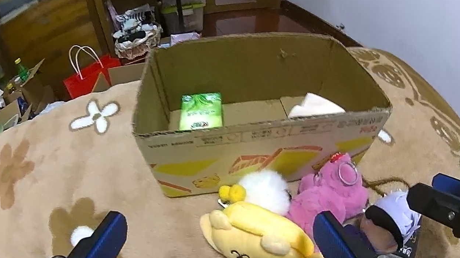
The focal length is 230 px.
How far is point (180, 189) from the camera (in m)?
0.229
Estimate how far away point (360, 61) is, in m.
0.402
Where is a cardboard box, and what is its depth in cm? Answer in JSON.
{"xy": [263, 74], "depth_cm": 29.0}
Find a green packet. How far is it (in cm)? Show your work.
Position in the image: (200, 109)
Endpoints: (181, 112), (221, 109)
Apparent span = sqrt((221 - 181)**2 + (112 - 109)**2) = 40 px
Real span ~ 5.1 cm
Distance from the camera = focal length * real span / apparent span = 230 * 5.1 / 40 = 29.3 cm
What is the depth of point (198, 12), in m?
1.294
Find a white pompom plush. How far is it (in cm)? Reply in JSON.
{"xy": [267, 190], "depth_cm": 19.7}
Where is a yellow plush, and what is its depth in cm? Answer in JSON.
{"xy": [260, 241], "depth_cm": 14.5}
